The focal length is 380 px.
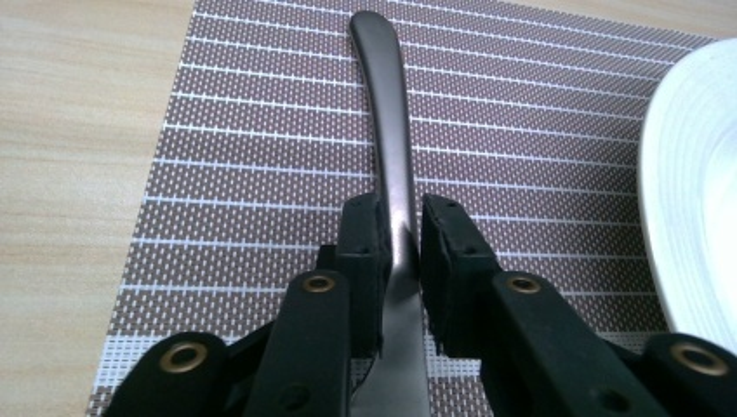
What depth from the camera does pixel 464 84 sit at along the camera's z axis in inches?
5.95

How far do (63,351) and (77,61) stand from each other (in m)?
0.09

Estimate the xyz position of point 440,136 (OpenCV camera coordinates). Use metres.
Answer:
(0.026, -0.026, 0.138)

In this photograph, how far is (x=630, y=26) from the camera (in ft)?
0.63

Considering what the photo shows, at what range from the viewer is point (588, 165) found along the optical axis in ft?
0.48

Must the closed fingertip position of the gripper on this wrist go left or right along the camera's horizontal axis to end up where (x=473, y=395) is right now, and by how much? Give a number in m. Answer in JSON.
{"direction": "right", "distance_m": 0.019}

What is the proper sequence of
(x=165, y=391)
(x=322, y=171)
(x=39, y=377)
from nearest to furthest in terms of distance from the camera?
1. (x=165, y=391)
2. (x=39, y=377)
3. (x=322, y=171)

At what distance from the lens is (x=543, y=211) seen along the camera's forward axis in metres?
0.13

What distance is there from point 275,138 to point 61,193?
6.1cm

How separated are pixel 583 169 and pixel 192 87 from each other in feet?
0.48

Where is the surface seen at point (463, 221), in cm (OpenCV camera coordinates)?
(2.1, 0.3, 8.5)

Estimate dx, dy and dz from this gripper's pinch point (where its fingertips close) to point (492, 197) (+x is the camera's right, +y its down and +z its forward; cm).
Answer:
(3.3, -1.1, 1.7)

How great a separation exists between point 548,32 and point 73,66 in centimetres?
19.2

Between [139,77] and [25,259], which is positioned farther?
[139,77]

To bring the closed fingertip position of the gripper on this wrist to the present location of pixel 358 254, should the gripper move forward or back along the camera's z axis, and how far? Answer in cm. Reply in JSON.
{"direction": "back", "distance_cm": 4.0}

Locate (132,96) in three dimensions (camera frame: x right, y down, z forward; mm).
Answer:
(-76, -36, 120)

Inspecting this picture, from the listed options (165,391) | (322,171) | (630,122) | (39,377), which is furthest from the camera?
(630,122)

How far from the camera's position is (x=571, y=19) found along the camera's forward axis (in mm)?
185

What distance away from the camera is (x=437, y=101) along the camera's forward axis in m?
0.14

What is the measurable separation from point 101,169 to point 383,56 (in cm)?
9.3

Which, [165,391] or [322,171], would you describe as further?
[322,171]

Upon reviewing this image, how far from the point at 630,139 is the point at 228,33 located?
16.6cm

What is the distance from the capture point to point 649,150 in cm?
10.5

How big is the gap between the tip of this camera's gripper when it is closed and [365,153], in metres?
0.03

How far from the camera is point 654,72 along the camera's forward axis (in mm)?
181

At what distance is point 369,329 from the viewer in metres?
0.08

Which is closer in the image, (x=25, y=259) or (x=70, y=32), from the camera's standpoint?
(x=25, y=259)
